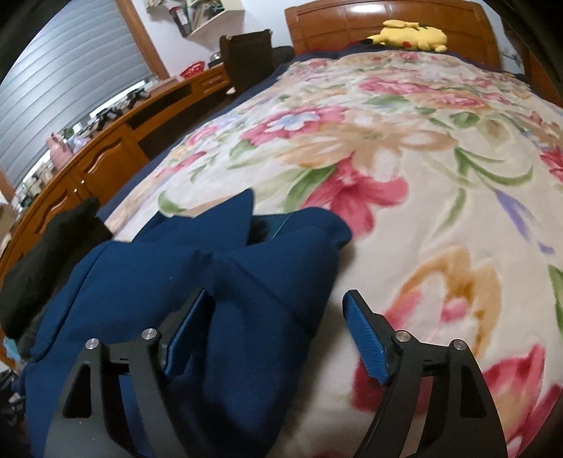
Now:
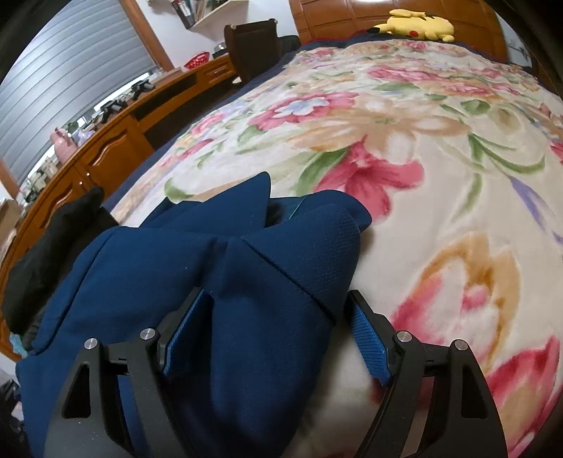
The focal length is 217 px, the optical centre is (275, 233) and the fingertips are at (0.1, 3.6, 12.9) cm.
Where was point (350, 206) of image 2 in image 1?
[331, 225]
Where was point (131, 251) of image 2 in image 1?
[124, 265]
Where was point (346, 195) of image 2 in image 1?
[330, 213]
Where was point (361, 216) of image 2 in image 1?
[341, 235]
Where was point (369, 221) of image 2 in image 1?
[348, 239]
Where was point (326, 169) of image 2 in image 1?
[313, 186]
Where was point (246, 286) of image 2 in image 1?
[233, 299]
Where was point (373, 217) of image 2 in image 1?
[355, 234]
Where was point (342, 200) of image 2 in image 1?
[323, 220]
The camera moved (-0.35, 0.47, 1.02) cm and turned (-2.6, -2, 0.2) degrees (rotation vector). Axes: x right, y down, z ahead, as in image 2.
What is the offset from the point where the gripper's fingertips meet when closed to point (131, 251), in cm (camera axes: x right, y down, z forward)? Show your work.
In image 1: (124, 265)
Lens distortion: too large to triangulate
Depth ≈ 13.9 cm
Right of the camera ≈ -11.0 cm
Down from the camera ≈ 1.3 cm
Offset = (right, down, depth) - fingertips = (-11.0, 1.3, 13.9) - (0.1, 3.6, 12.9) = (-11.1, -2.3, 1.0) cm
Is that point where the fingertips would close? no
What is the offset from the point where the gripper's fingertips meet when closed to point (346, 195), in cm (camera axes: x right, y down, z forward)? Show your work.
In image 1: (330, 213)
Lens distortion: small
Corrected for the turn = (330, 213) rotated by (2.6, 2, -0.2) degrees = (338, 203)
Shift in x = 338 - 346 = -8 px, too small to triangulate
Depth ≈ 15.4 cm
Right of the camera ≈ 5.3 cm
Down from the camera ≈ -2.8 cm
Offset = (right, down, depth) - fingertips = (5.3, -2.8, 15.4) - (0.1, 3.6, 12.9) = (5.2, -6.4, 2.5) cm
Is that point where the fingertips would close? no
